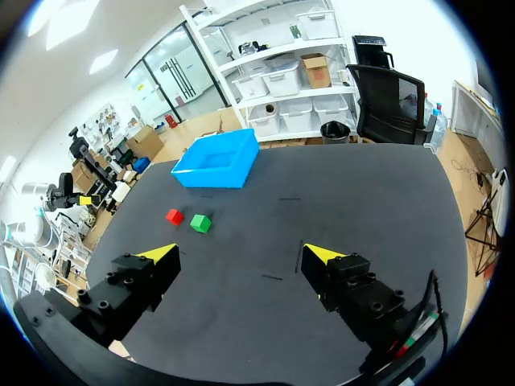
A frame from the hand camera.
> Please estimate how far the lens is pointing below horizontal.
45 degrees.
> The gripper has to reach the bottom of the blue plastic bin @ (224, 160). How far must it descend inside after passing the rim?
7 cm.
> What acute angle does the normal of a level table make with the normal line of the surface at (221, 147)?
84 degrees.
